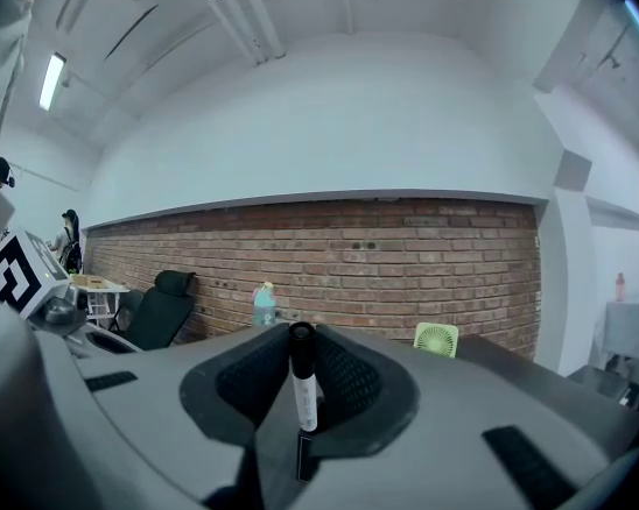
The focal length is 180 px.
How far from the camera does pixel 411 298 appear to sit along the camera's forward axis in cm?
77.2

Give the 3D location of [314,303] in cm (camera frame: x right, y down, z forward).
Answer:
(-2.4, 23.6, 84.9)

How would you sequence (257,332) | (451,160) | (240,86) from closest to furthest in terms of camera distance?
(257,332) < (451,160) < (240,86)

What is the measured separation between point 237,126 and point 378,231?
109.6 cm

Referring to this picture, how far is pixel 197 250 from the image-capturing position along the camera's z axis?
101.7 cm

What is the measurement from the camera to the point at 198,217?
3.423 feet

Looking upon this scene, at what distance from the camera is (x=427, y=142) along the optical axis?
689 millimetres

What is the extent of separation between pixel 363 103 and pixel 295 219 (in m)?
0.764

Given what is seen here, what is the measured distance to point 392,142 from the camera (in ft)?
2.367

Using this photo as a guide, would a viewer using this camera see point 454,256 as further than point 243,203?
No

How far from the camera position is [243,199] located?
84.5cm

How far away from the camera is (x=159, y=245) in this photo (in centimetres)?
110.9

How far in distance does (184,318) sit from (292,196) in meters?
0.823

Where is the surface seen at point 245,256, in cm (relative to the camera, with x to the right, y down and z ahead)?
(-41.6, 1.3, 94.4)

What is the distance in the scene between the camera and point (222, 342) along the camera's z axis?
77mm

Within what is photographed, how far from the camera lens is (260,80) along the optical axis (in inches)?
36.84

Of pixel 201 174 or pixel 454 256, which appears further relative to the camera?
pixel 201 174

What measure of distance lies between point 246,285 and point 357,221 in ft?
2.235

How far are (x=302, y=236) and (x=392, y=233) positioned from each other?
443 millimetres

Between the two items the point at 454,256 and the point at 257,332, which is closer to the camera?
the point at 257,332

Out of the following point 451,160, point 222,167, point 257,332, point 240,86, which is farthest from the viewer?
point 240,86

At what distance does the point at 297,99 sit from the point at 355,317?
4.197 feet

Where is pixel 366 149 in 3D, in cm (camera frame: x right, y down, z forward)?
(23.0, -49.5, 74.2)
